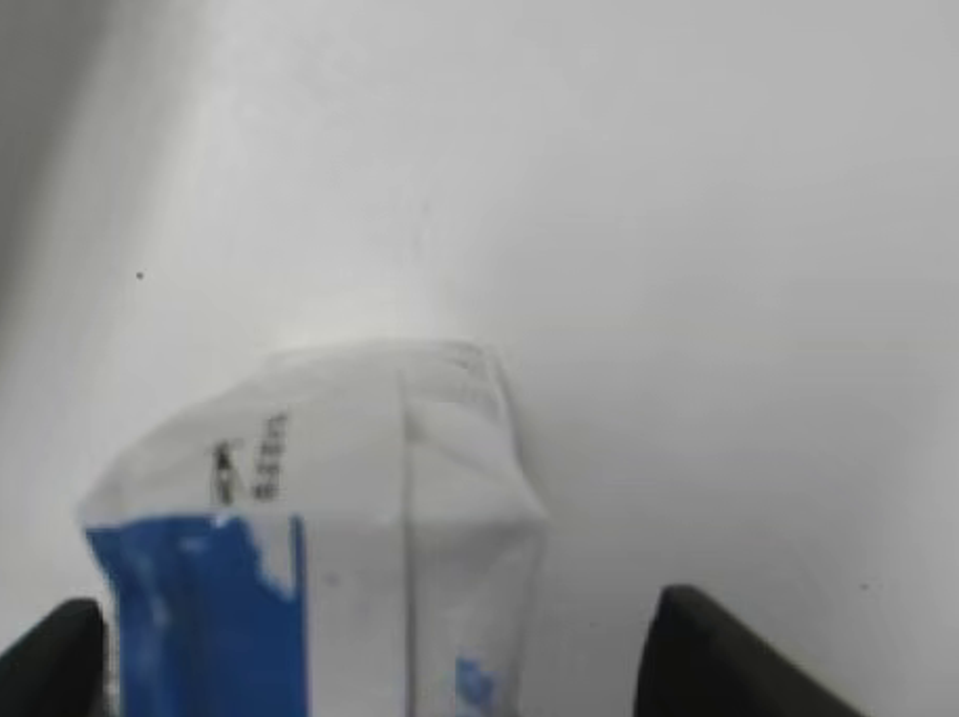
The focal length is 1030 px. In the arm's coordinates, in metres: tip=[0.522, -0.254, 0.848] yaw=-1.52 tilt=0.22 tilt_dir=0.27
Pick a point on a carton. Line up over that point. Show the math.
Carton: at (328, 694)
Going straight down, the gripper lands at: (382, 681)
Error right in the picture ≈ -0.003 m
Error up in the picture ≈ 0.014 m
Picture right, in the arm's axes = (cos(yaw), sin(yaw)) = (cos(-1.52), sin(-1.52)) = (0.051, -0.999)
Picture up, in the arm's axes = (-sin(yaw), cos(yaw)) = (0.999, 0.051)
Move = error right × picture right + error up × picture up = -0.003 × (0.051, -0.999) + 0.014 × (0.999, 0.051) = (0.014, 0.004) m
Goal = tip + move = (0.522, -0.254) + (0.014, 0.004) = (0.536, -0.250) m
Distance to move = √(0.014² + 0.004²) = 0.015 m
Lined up already (within 0.02 m)? 0.015 < 0.02, so yes
